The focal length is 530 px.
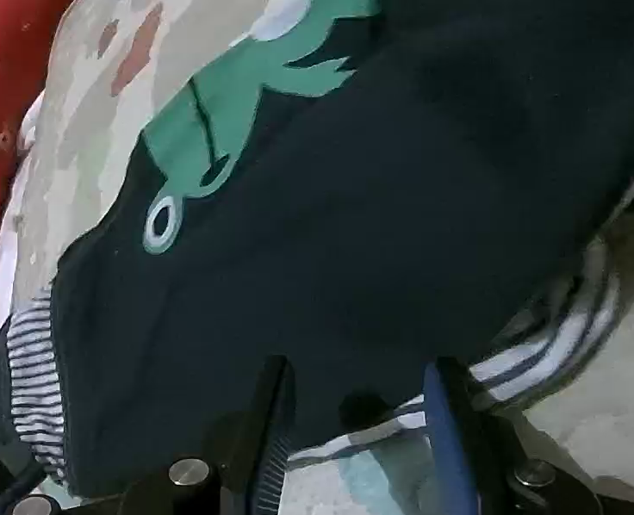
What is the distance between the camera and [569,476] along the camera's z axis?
71mm

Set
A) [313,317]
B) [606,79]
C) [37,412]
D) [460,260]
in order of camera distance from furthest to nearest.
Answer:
1. [37,412]
2. [313,317]
3. [460,260]
4. [606,79]

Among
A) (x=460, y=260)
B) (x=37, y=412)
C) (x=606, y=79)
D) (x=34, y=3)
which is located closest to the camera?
(x=606, y=79)

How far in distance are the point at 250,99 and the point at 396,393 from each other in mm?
126

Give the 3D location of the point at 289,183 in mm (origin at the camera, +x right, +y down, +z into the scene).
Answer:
(-9, -22, 158)

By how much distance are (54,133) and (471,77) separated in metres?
0.551

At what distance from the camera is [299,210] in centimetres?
15.2

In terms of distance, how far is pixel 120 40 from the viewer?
0.460 m

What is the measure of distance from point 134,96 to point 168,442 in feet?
0.888

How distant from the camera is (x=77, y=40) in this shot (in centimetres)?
60.3

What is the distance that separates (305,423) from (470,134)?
93 millimetres

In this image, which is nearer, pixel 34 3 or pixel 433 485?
pixel 433 485

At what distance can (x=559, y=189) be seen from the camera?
9.9cm

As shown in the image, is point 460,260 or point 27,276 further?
point 27,276

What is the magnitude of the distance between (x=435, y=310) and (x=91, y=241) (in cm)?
22.8

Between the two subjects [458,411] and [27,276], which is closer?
[458,411]

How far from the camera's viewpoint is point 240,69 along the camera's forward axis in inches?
8.00

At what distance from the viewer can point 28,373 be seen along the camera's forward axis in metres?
0.269

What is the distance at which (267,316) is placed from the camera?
159mm

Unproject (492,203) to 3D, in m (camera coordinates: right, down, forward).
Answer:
(0.038, -0.012, 0.111)

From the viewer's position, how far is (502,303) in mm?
111

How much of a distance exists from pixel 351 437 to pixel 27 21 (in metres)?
0.797

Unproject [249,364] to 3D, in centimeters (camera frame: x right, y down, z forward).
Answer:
(-2.2, 3.4, 16.4)
